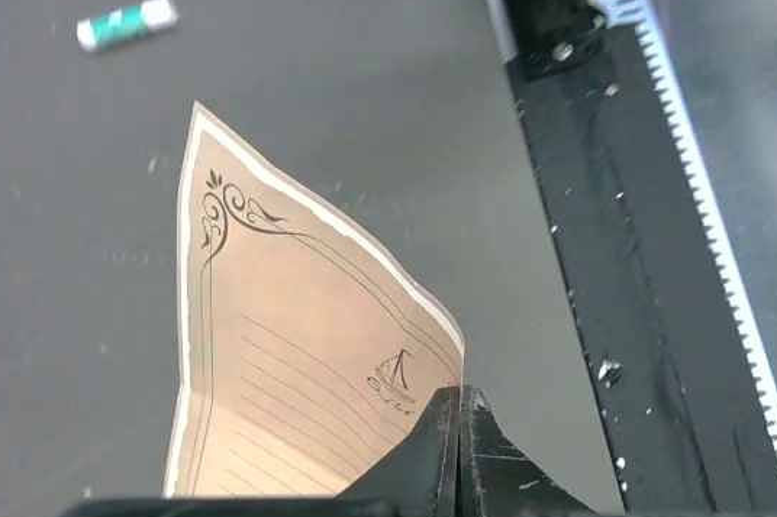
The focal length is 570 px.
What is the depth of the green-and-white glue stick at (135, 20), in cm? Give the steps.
Real span: about 8.6 cm
Edge pixels: (79, 38), (175, 8)
Apparent span = sqrt((175 - 79)^2 + (38 - 8)^2) = 101 px
Depth = focal length * real span / apparent span = 570 * 8.6 / 101 = 48.5 cm
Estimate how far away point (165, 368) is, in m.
0.451
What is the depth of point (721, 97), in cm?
45.2
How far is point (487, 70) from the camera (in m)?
0.474
